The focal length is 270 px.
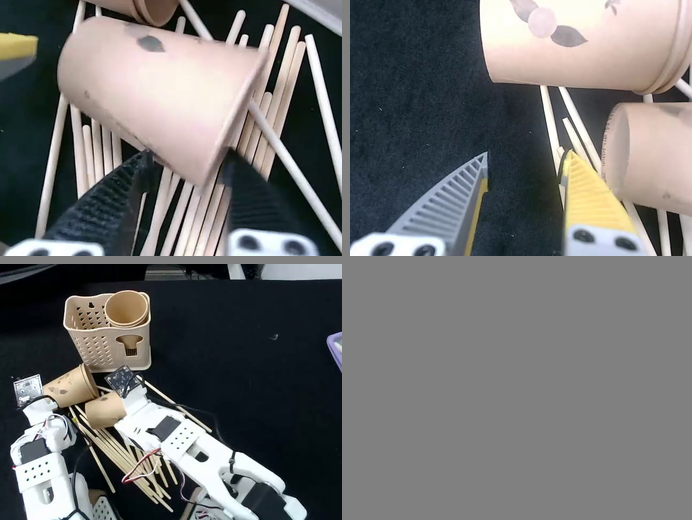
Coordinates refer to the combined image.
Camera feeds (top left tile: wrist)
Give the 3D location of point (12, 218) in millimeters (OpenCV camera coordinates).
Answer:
(-104, 60, 177)

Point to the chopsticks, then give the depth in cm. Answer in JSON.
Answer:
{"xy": [271, 104], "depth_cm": 16.5}

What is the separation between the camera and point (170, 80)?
0.350 ft

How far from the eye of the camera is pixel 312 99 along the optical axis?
165 millimetres

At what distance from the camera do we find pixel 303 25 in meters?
0.168

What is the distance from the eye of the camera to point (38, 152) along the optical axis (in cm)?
17.8

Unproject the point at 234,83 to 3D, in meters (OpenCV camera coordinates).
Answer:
(0.024, -0.017, 0.101)

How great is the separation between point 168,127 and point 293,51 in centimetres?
10.8

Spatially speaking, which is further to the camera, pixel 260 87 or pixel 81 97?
pixel 260 87

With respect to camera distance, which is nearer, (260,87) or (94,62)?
(94,62)

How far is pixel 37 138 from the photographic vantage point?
0.179 meters

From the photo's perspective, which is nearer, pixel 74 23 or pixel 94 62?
pixel 94 62

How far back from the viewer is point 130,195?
103 mm

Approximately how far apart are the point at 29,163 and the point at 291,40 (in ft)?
0.612

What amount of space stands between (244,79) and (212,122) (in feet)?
0.067

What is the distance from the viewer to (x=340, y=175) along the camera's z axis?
156 millimetres

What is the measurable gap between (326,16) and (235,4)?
0.057m

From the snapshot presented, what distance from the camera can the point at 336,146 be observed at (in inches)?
6.21
